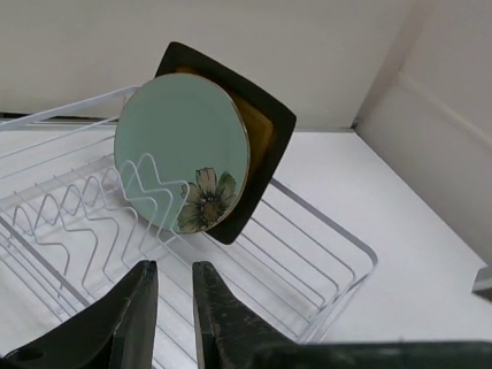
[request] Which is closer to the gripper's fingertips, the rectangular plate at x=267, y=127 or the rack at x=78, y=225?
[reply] rectangular plate
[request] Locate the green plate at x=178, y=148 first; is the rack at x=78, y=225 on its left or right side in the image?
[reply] left
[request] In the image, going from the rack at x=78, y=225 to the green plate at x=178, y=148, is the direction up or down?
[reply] up
